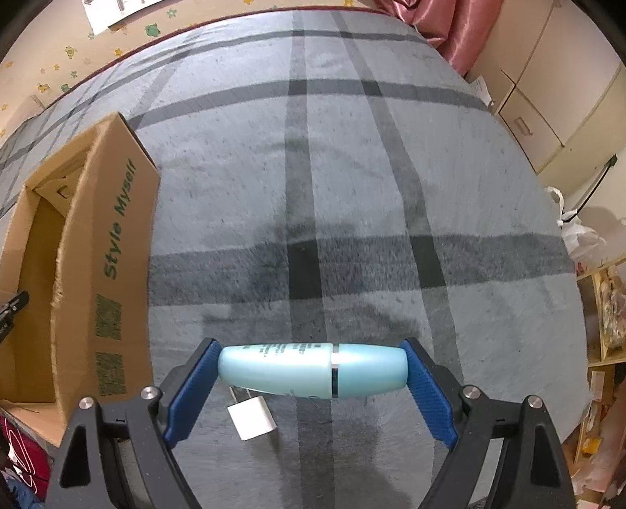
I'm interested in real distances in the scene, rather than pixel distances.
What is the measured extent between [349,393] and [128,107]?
0.618 meters

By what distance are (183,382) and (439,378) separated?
0.094m

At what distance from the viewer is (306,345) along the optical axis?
0.107m

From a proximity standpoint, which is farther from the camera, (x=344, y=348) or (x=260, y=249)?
(x=260, y=249)

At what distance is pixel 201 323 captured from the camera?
0.199 m

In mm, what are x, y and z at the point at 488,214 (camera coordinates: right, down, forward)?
(202, -50, 236)

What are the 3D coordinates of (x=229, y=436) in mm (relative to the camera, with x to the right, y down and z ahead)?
(-70, 151, 160)

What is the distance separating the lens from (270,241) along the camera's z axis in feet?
0.750

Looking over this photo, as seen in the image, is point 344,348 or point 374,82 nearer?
point 344,348

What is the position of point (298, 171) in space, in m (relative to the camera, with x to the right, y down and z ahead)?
(-0.015, -0.089, 0.260)

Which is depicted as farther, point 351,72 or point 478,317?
point 351,72

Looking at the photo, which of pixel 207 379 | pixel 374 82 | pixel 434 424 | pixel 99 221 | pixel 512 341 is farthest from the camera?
pixel 374 82

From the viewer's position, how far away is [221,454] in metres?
0.152

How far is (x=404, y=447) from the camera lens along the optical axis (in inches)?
6.02

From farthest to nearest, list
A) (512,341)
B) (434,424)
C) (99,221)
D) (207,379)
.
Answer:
1. (512,341)
2. (99,221)
3. (207,379)
4. (434,424)

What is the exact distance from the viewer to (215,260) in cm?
22.2

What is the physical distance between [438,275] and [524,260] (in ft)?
0.405

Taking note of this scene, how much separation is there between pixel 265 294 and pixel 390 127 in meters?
0.262

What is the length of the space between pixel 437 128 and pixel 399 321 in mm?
278

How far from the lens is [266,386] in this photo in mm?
97

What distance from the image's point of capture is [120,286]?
0.167m

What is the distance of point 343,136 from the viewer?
28.2 cm

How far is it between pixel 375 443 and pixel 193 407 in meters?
0.161
